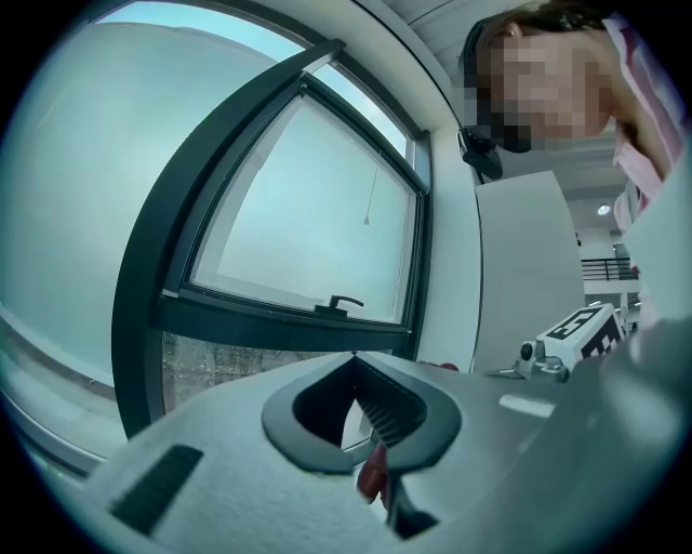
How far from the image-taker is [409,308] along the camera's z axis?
28.28 inches

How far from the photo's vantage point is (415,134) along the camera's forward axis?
1.019m

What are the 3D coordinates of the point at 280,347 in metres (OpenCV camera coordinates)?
(-0.169, 0.180, 0.366)

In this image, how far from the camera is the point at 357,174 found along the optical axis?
24.74 inches

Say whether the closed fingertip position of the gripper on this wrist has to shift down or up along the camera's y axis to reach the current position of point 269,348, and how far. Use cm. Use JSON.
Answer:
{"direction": "down", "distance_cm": 12.4}

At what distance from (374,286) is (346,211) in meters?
0.320

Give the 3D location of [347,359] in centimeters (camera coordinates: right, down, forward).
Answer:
(-0.1, 5.4, 9.6)

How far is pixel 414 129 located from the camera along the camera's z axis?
985mm

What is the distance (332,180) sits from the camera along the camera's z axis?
0.549 m

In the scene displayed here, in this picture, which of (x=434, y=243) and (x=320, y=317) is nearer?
(x=320, y=317)

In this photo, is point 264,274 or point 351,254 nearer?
point 264,274

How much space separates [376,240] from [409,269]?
228 millimetres

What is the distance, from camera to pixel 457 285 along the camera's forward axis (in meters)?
0.669

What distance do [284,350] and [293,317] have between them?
0.291 feet

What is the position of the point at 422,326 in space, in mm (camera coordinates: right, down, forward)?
(347, 244, 722)

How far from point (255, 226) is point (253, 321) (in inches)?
9.67

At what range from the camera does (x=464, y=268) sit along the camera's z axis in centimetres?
66.5

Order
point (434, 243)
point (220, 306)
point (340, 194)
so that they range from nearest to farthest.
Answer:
point (220, 306)
point (340, 194)
point (434, 243)

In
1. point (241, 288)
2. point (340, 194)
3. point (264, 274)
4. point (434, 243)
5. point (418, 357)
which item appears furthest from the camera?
point (434, 243)

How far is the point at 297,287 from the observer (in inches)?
18.41

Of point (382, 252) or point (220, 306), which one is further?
point (382, 252)

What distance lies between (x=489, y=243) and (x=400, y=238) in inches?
16.77

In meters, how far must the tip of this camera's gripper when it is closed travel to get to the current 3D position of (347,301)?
0.476

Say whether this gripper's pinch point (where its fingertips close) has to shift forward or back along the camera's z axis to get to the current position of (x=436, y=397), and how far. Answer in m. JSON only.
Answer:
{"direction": "back", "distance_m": 0.055}

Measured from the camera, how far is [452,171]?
0.804 m

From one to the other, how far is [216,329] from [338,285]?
381 mm

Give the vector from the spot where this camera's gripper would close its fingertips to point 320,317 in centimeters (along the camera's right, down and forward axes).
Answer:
(-8.8, 6.5, 33.4)
